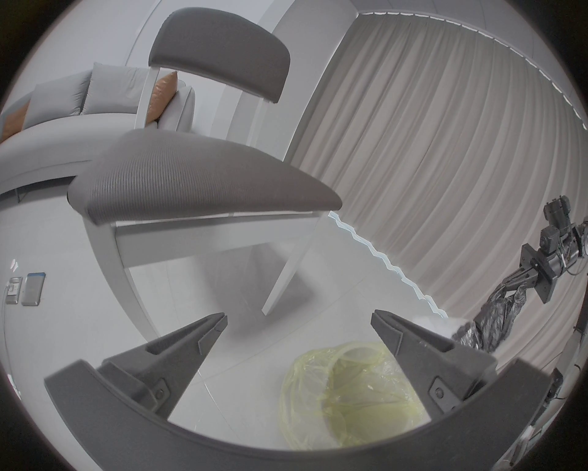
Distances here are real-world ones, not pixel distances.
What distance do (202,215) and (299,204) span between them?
0.401 ft

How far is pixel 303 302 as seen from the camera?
61.4 cm

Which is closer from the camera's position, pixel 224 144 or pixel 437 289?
pixel 224 144

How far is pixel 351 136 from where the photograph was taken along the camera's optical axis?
4.638ft

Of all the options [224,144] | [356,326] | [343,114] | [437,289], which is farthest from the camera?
[343,114]

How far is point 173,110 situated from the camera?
1.787 ft

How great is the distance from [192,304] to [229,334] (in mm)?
148

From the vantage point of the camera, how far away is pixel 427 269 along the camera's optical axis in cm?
107.0

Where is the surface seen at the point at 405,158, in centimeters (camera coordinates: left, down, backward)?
(-93.9, -65.8, -109.1)

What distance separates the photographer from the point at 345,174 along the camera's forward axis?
59.05 inches

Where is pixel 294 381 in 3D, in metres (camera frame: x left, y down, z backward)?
(0.001, 0.244, -0.210)

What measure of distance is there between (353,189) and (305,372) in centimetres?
158.2

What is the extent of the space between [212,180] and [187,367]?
0.458 ft

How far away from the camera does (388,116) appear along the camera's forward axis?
1.15 m

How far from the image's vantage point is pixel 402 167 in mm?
1128

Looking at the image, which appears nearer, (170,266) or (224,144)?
(224,144)

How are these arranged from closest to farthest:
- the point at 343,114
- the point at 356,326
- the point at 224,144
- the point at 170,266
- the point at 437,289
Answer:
the point at 224,144, the point at 170,266, the point at 356,326, the point at 437,289, the point at 343,114

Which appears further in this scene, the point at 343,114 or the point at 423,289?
the point at 343,114

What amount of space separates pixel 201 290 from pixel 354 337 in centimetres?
61.2

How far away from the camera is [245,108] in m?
1.32

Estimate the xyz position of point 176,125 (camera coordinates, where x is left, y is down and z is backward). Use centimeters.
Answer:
(61.3, -57.6, -59.6)

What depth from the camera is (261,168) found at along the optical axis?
23.8 centimetres

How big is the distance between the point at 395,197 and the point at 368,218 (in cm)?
30.7
